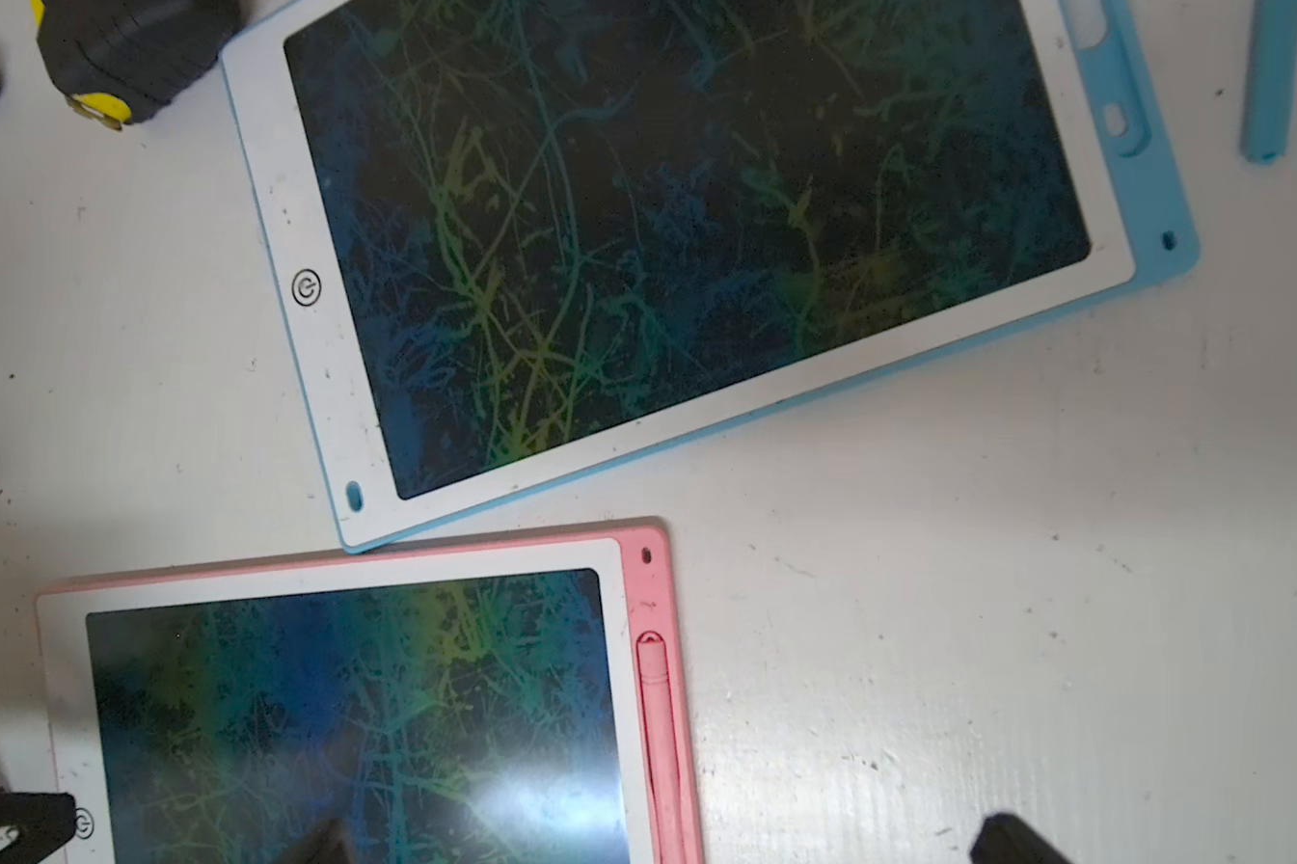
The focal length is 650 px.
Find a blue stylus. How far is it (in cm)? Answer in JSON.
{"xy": [1271, 44], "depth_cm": 16.8}
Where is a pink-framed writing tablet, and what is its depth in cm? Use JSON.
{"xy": [360, 774], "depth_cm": 23.9}
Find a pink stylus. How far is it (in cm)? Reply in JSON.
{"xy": [663, 825], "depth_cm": 21.2}
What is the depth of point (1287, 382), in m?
0.17
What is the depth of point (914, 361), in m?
0.19
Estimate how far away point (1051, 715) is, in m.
0.18
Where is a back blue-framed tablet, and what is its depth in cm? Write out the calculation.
Location: (670, 203)
Opposite edges: (274, 278), (1058, 3)
Span in pixels = sqrt((1058 - 274)^2 + (278 - 3)^2) = 831 px
Real span ≈ 26.6 cm
Distance = focal length * real span / span in pixels = 650 * 26.6 / 831 = 20.8 cm
